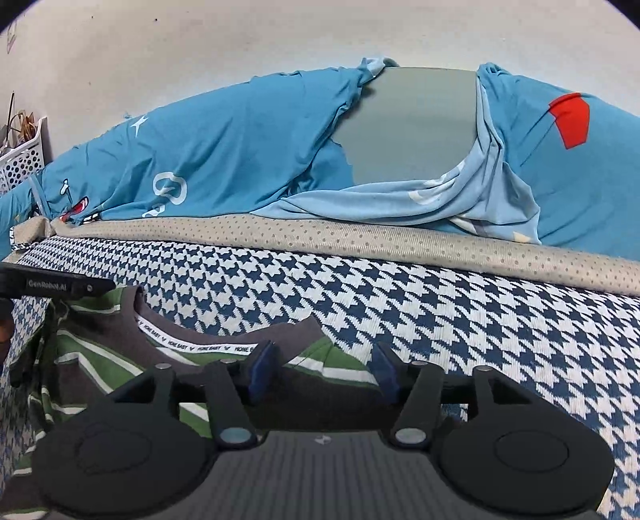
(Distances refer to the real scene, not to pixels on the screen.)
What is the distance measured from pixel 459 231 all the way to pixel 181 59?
1.507 ft

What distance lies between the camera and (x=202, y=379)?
8.1 cm

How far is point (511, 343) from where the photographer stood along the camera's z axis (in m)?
0.163

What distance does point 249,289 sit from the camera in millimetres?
242

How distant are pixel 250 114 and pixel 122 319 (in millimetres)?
237

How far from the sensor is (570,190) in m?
0.192

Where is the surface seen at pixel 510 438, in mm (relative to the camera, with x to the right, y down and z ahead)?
(41, 34, 48)

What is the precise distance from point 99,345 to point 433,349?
24.7 cm

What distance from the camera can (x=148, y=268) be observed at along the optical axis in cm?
29.7

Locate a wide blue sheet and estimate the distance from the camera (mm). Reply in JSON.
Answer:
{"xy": [239, 132], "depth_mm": 288}

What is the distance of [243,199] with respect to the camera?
316 millimetres

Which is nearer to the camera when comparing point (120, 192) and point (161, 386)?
point (161, 386)

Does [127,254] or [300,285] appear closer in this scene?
[300,285]

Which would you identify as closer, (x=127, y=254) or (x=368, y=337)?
(x=368, y=337)

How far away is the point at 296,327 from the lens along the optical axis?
19.0 centimetres

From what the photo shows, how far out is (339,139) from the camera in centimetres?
25.9

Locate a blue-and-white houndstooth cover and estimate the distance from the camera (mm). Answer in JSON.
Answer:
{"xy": [459, 320], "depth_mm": 185}

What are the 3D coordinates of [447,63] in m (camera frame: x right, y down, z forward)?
(0.133, -0.229, 0.236)

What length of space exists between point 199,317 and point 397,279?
0.526 feet
